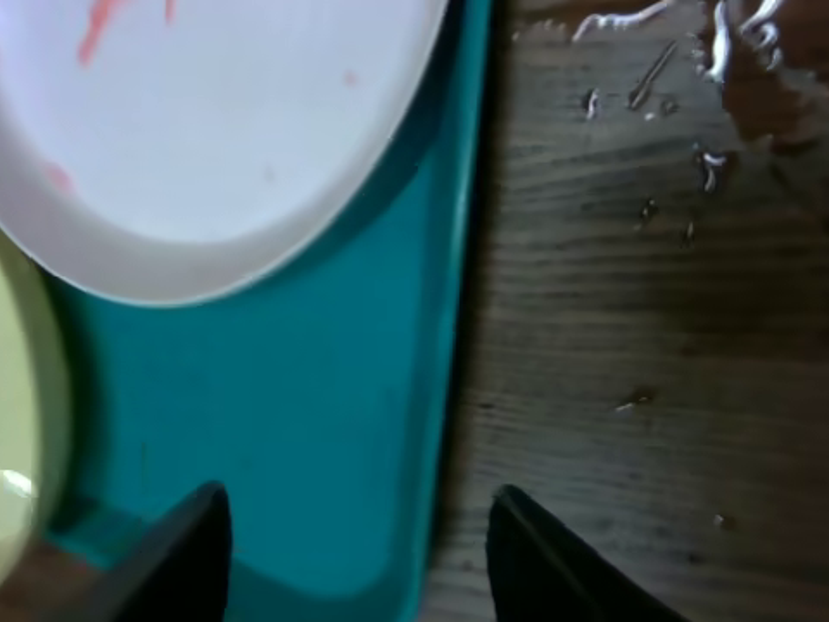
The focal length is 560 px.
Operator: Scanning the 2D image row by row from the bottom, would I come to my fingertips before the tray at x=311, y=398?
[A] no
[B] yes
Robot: [B]
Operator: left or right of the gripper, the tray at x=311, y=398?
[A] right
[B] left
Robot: [B]
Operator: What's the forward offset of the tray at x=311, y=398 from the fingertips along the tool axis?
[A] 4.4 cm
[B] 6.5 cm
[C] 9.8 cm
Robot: [B]
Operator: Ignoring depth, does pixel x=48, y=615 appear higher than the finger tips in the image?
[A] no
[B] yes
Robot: [A]
